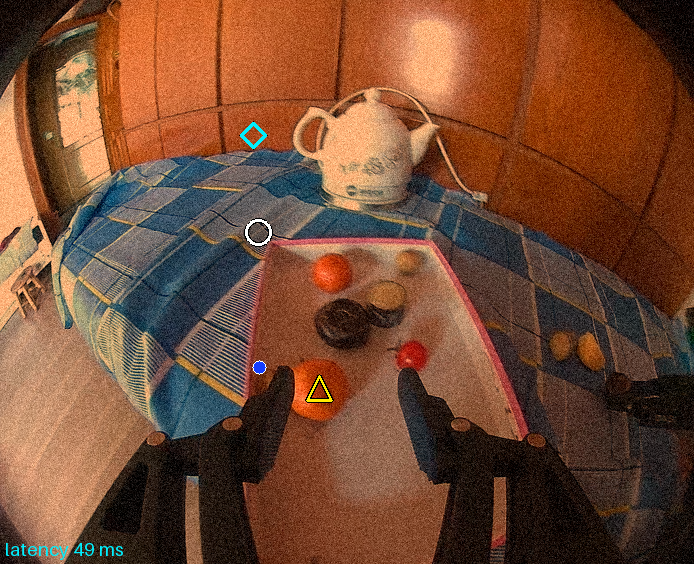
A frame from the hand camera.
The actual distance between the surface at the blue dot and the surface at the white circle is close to 20.6 cm.
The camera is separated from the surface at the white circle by 33.1 cm.
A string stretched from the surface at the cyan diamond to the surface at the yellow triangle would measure 72.4 cm.
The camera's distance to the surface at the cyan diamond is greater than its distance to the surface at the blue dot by 41.3 cm.
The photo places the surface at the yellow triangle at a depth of 15.7 cm.
